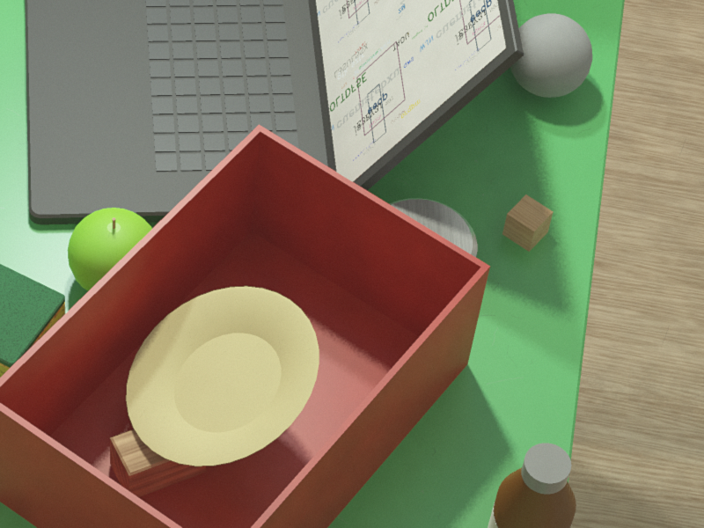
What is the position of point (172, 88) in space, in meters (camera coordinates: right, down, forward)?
(-0.141, -0.138, 1.788)

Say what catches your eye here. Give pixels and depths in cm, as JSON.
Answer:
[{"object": "plate", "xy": [223, 376], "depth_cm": 157.3}, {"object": "block", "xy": [527, 223], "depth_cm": 172.1}]

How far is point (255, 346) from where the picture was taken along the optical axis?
1.578 meters

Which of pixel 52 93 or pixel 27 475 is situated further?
pixel 52 93

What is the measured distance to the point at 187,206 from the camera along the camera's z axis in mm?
1588

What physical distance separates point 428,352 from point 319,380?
0.393ft

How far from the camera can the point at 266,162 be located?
1649 millimetres

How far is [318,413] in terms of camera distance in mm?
1628

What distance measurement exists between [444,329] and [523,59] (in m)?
0.318

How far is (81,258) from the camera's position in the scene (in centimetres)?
163.7

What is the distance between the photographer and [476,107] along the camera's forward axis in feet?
5.970

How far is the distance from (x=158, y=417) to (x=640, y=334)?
1.260 m

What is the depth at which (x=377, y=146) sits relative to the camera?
170.7 cm

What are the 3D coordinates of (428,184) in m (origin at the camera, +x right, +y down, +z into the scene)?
(0.059, -0.062, 1.768)

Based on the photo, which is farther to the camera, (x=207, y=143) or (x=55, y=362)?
(x=207, y=143)

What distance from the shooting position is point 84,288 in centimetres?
165.5

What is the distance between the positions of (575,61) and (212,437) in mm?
457

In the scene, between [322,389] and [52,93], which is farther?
[52,93]
